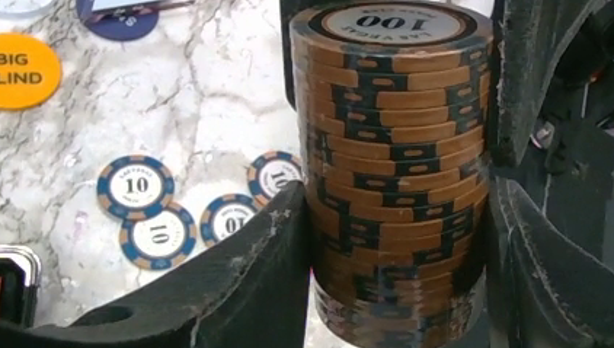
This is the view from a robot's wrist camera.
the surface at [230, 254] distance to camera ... 0.10 meters.
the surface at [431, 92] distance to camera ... 0.11 meters.
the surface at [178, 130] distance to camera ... 0.41 meters.
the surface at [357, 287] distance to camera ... 0.13 meters.
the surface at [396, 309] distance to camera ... 0.13 meters.
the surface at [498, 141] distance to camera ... 0.12 meters.
